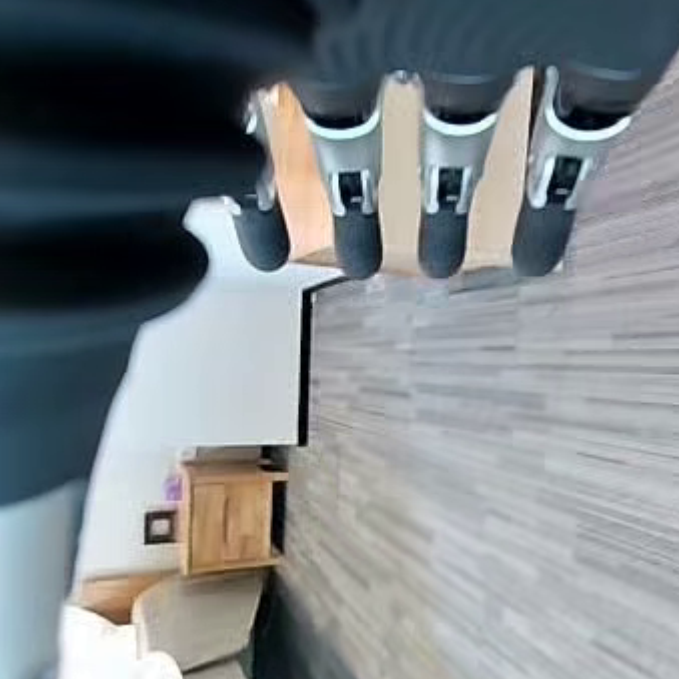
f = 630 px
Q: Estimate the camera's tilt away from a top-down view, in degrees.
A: 66 deg
